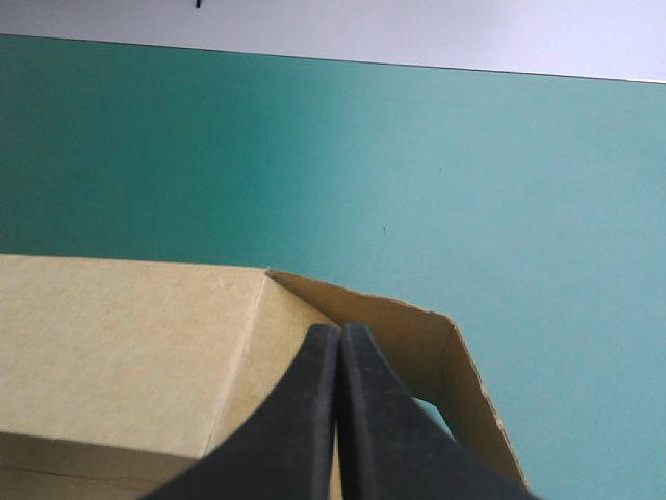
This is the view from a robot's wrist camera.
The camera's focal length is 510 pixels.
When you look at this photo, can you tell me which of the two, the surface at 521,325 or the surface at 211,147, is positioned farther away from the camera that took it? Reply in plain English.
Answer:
My answer is the surface at 211,147.
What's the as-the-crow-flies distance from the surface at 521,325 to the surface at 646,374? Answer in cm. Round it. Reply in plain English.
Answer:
It's about 10 cm.
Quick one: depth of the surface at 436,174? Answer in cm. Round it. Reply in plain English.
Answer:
About 52 cm from the camera.
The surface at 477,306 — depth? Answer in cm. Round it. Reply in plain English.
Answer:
About 46 cm.
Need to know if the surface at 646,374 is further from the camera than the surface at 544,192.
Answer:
No.
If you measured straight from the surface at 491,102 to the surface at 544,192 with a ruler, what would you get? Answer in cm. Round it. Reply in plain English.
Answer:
Approximately 12 cm.
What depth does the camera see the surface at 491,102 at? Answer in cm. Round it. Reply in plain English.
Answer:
Depth: 56 cm.
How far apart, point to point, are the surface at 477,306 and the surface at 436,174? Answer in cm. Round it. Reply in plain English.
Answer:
Roughly 14 cm in a straight line.
